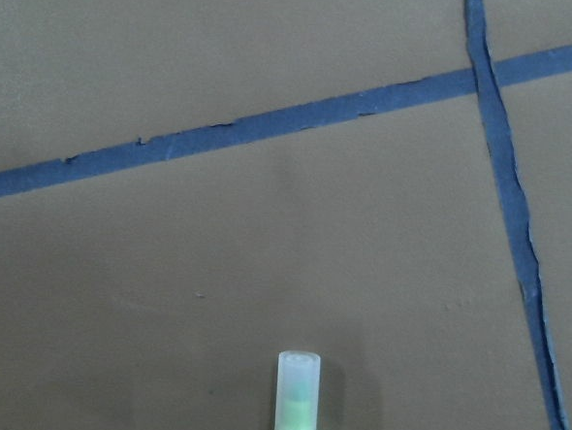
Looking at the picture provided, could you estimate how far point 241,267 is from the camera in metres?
0.18

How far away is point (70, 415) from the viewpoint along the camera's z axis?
0.18 metres

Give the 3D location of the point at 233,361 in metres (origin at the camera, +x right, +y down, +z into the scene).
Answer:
(-0.021, 0.058, 0.176)

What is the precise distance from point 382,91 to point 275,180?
5.4 cm

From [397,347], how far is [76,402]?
0.13 metres

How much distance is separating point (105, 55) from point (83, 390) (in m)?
0.13

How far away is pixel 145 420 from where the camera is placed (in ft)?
0.58

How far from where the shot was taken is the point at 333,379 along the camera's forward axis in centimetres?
17.4

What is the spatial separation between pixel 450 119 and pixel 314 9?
0.07 m

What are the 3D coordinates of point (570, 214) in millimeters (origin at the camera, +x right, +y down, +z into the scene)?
(109, 0, 172)

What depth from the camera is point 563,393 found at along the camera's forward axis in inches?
6.71

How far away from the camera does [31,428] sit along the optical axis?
0.589 ft

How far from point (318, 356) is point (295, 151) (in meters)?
0.08

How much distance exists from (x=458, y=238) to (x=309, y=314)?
0.212 feet

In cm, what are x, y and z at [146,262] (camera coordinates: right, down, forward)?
(-5.5, 1.9, 17.9)

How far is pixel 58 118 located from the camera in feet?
0.60

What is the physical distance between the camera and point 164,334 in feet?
0.58

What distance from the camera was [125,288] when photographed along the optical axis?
17.9cm
